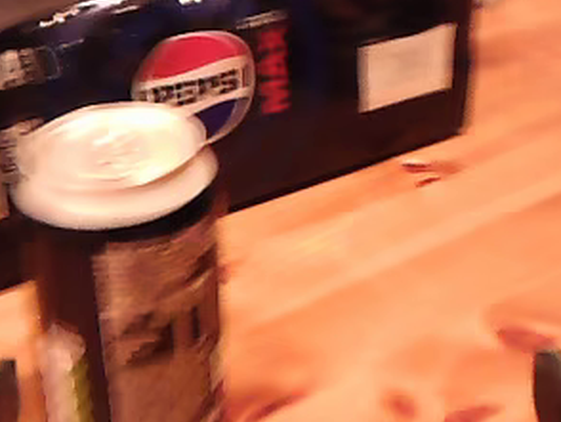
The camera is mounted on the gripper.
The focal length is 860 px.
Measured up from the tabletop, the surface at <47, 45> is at 10.8 centimeters.
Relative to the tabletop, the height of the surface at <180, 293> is 7.4 centimeters.
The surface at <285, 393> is 0.0 centimeters above the tabletop.
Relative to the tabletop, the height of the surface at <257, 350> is 0.0 centimeters.
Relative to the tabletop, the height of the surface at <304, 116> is 4.4 centimeters.
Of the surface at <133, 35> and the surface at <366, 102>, the surface at <133, 35> is higher.
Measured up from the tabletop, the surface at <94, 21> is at 11.3 centimeters.
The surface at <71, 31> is 11.1 centimeters above the tabletop.
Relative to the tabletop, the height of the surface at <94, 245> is 9.6 centimeters.
